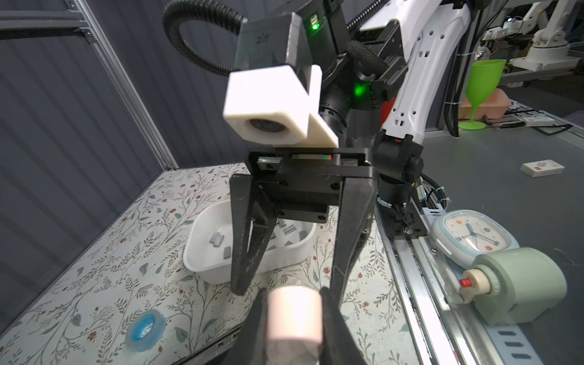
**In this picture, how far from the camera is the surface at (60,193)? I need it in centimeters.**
Close to 50.9 cm.

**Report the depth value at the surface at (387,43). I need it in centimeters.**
Close to 20.9 cm.

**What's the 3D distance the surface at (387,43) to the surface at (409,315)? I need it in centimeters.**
33.0 cm or so.

